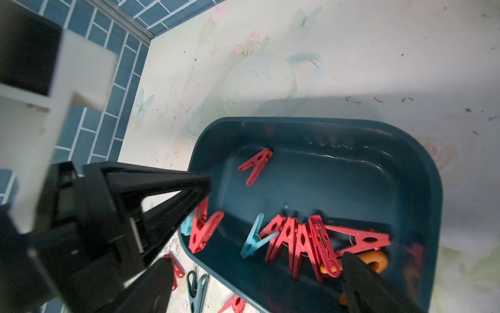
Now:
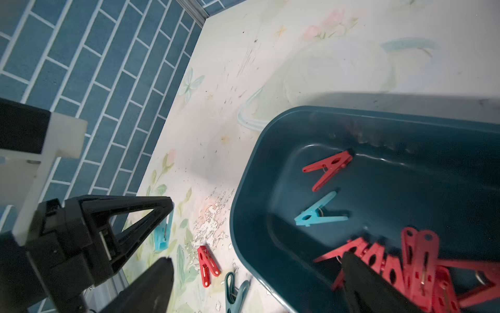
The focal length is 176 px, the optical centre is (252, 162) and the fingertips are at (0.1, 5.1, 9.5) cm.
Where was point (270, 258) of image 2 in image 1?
[220, 249]
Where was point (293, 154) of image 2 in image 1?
[231, 157]
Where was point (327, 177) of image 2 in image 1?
[256, 171]
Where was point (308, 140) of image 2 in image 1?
[241, 144]
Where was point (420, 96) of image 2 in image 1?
[313, 98]
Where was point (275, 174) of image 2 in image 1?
[219, 176]
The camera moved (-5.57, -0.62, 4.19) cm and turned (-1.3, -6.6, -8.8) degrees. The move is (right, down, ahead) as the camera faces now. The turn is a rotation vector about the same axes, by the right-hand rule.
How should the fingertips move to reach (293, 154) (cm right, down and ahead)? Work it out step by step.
Same point in image 1: (231, 157)
Lens distortion: small
With the camera's turn undone = (231, 157) rotated by (1.3, 6.6, 8.8) degrees = (253, 151)
Shift in x = 253 − 293 = -40 px
Pixels from centre = 253 − 252 = 1 px
Depth = (focal length × move right − pixels from centre × move ahead) / shift = (176 × (-5.57) − 1 × 4.19) / (-40) = (-980.32 − 4.19) / (-40) = -984.51 / (-40) = 24.6 cm
Right of the camera = (x − centre x) × depth / focal length = (293 − 252) × 24.6 / 176 = 5.7 cm
Down from the camera = (y − centre y) × depth / focal length = (154 − 162) × 24.6 / 176 = -1.1 cm
Offset = (right, down, depth) − fingertips = (5.7, -1.1, 24.6) − (0.1, 5.1, 9.5) = (5.6, -6.2, 15.1) cm
Between the fingers? no
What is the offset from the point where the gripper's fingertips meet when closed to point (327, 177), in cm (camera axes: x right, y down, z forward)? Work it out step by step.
Same point in image 1: (256, 171)
Lens distortion: small
With the camera's turn undone = (256, 171) rotated by (1.3, 6.6, 8.8) degrees = (275, 169)
Shift in x = 275 − 327 = -52 px
Pixels from centre = 275 − 252 = 23 px
Depth = (focal length × move right − pixels from centre × move ahead) / shift = (176 × (-5.57) − 23 × 4.19) / (-52) = (-980.32 − 96.37) / (-52) = -1076.69 / (-52) = 20.7 cm
Right of the camera ≈ 8.9 cm
Down from the camera ≈ 1.6 cm
Offset = (right, down, depth) − fingertips = (8.9, 1.6, 20.7) − (0.1, 5.1, 9.5) = (8.8, -3.5, 11.2) cm
Between the fingers? no
